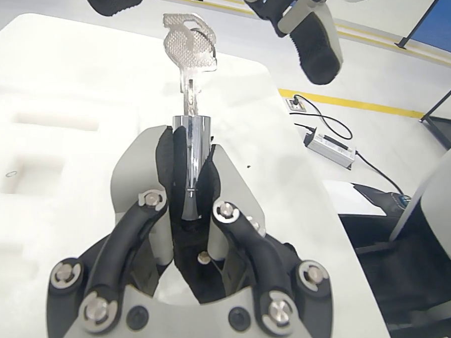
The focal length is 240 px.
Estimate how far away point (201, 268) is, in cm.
11.1
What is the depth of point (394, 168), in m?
1.442
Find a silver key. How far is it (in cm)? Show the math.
Position in the image: (190, 50)
Edge pixels: (188, 14), (193, 115)
Apparent size = √((193 - 188)² + (115 - 14)²) = 101 px
Real size ≈ 5.3 cm
Distance from the camera = focal length × real size / apparent size = 240 × 5.3 / 101 = 12.6 cm
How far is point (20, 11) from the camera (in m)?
1.771
